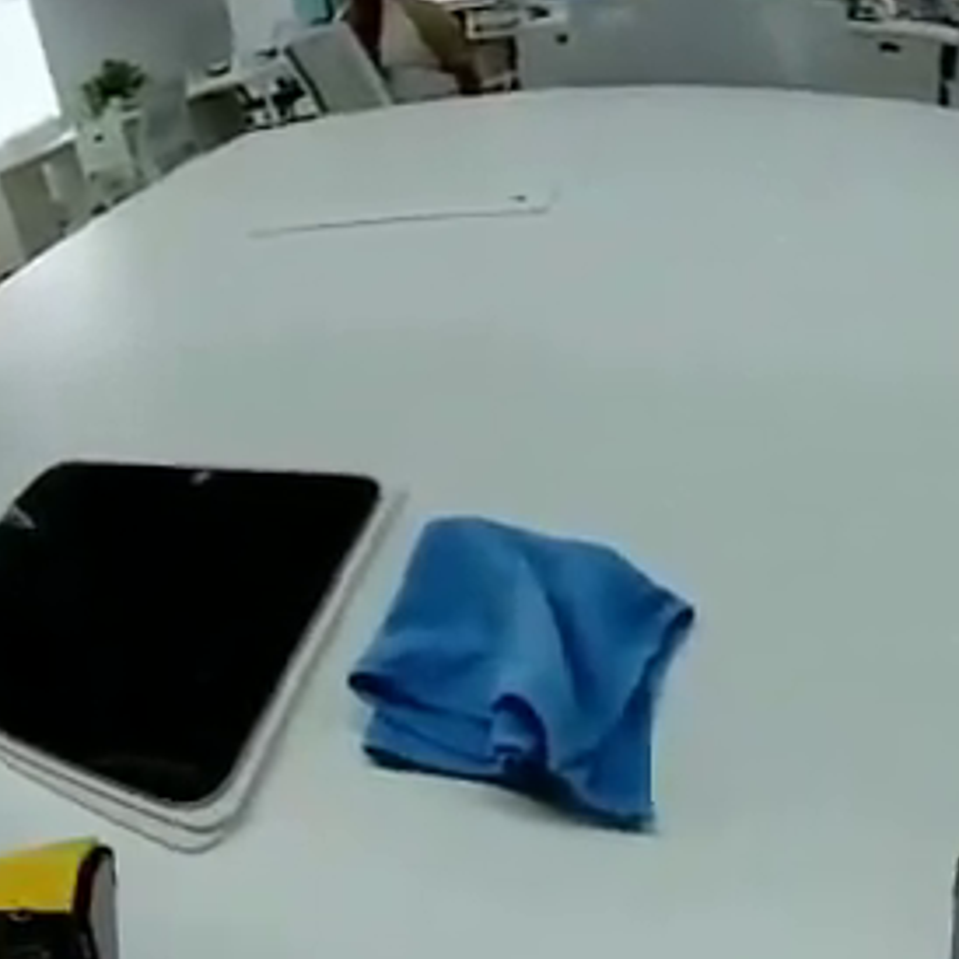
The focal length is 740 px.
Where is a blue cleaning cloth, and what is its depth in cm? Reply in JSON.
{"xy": [512, 663], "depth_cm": 20.2}
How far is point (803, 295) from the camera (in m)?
0.377
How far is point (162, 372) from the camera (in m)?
0.415
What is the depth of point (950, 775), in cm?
16.9
